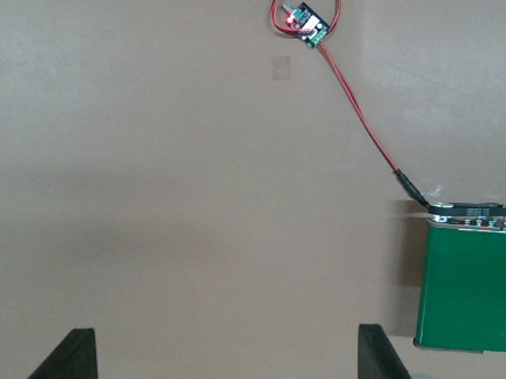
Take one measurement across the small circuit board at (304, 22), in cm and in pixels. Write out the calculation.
Physical span: about 6.2 cm
Edge pixels: (287, 5), (322, 39)
Span in the image = sqrt((322 - 287)^2 + (39 - 5)^2) = 49 px
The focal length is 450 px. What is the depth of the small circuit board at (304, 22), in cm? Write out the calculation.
Depth = focal length * physical span / span in the image = 450 * 6.2 / 49 = 56.9 cm
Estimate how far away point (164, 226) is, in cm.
59.4
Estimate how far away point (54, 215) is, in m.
0.594
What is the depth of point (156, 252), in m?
0.599
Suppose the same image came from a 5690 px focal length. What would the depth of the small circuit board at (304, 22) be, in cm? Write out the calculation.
Depth = focal length * physical span / span in the image = 5690 * 6.2 / 49 = 720.0 cm
